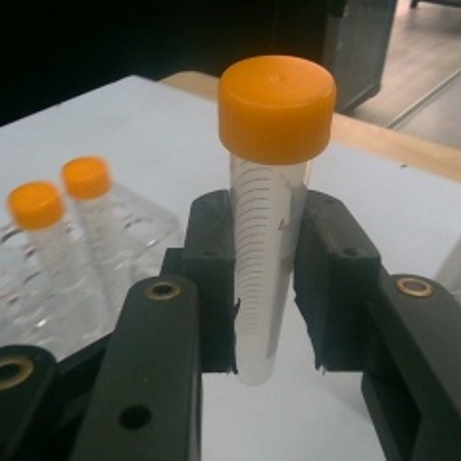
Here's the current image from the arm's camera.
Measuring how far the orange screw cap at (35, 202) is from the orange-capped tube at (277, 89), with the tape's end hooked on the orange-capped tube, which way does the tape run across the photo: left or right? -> left
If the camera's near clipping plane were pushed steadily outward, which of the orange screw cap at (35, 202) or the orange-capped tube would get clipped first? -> the orange-capped tube
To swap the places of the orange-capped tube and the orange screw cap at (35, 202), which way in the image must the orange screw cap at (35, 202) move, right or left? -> right
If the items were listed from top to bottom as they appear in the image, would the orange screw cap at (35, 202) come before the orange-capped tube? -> no
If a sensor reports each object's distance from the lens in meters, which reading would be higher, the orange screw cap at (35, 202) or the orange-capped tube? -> the orange screw cap
